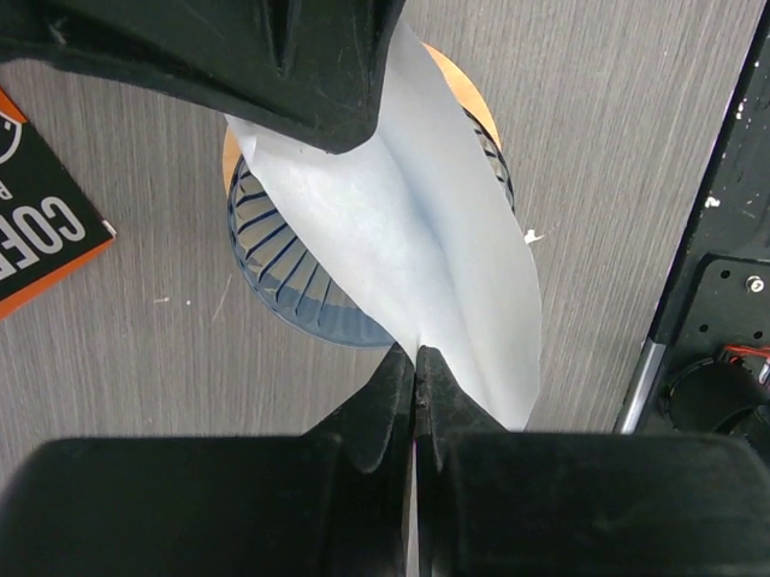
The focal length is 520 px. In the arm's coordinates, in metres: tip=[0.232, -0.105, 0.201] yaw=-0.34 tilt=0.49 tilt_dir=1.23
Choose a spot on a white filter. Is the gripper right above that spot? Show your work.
White filter: at (395, 210)
Going straight down, the gripper lands at: (417, 207)
Gap right in the picture ≈ -0.005 m
Gap up in the picture ≈ 0.041 m
Picture right, in the arm's axes = (cos(yaw), sin(yaw)) = (cos(-0.34), sin(-0.34)) = (0.943, -0.333)
Picture up, in the arm's axes = (-sin(yaw), cos(yaw)) = (0.333, 0.943)
Move = gap right · picture right + gap up · picture up = -0.005 · (0.943, -0.333) + 0.041 · (0.333, 0.943) = (0.009, 0.040) m
Target = tip + move = (0.232, -0.105) + (0.009, 0.040) = (0.241, -0.065) m
Length of the move = √(0.009² + 0.040²) = 0.041 m
Lined up (within 0.02 m)? 0.041 ≥ 0.02, so no
